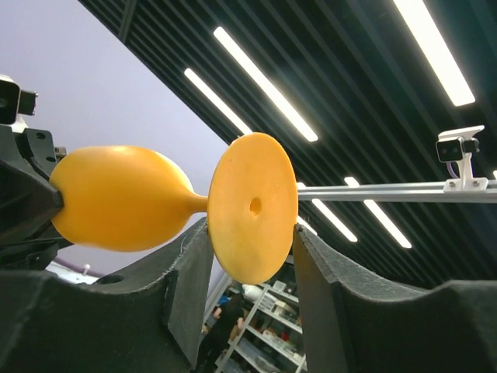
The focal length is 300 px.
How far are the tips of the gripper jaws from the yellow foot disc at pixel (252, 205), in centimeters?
1.1
